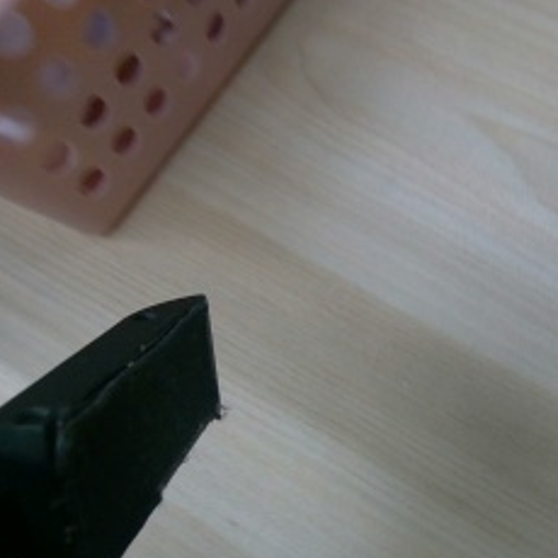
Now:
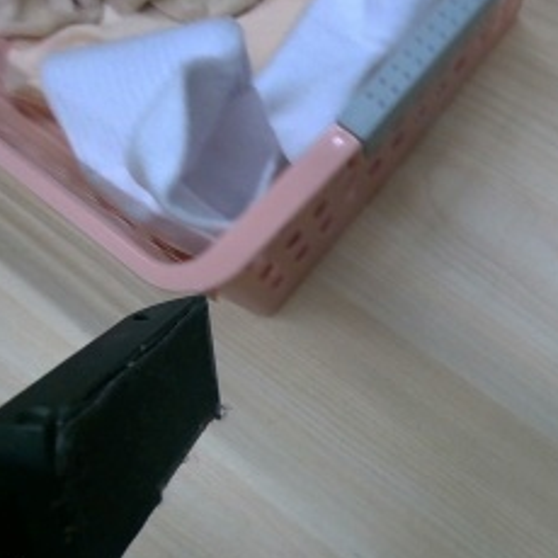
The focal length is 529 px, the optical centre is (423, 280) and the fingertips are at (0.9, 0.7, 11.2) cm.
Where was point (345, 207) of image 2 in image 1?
[190, 86]
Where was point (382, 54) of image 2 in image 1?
out of view
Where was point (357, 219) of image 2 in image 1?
[214, 107]
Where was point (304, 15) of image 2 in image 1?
out of view
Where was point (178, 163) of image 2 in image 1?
out of view
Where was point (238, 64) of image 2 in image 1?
out of view
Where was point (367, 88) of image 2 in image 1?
out of view
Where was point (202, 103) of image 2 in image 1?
out of view
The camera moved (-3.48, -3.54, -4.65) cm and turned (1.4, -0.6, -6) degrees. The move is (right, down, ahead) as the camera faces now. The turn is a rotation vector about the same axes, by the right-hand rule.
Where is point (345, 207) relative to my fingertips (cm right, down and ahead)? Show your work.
Same point in image 1: (190, 86)
Lens distortion: small
Without the rotation = (190, 86) rotated by (-1.4, 0.6, 6) degrees = (219, 79)
Parallax in y = 79 - 207 = -128 px
Pixels from centre = 79 - 280 = -201 px
Depth = (focal length × move down - pixels from centre × move ahead) / parallax = (529 × (-3.54) - (-201) × (-4.65)) / (-128) = (-1872.66 - 934.65) / (-128) = -2807.31 / (-128) = 21.9 cm
Right of the camera = (x - centre x) × depth / focal length = (345 - 423) × 21.9 / 529 = -3.2 cm
Down from the camera = (y - centre y) × depth / focal length = (207 - 280) × 21.9 / 529 = -3.0 cm
From the fingertips = (right, down, depth) - fingertips = (-3.2, -3.0, 21.9) - (0.9, 0.7, 11.2) = (-4.1, -3.7, 10.7) cm
Between the fingers? no
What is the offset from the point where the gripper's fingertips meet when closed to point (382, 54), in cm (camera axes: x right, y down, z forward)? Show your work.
Same point in image 1: out of view, so can't triangulate
Estimated depth ≈ 16.7 cm
Right of the camera = (x - centre x) × depth / focal length = (382 - 423) × 16.7 / 529 = -1.3 cm
Down from the camera = (y - centre y) × depth / focal length = (54 - 280) × 16.7 / 529 = -7.1 cm
From the fingertips = (right, down, depth) - fingertips = (-1.3, -7.1, 16.7) - (0.9, 0.7, 11.2) = (-2.2, -7.8, 5.5) cm
Between the fingers? no
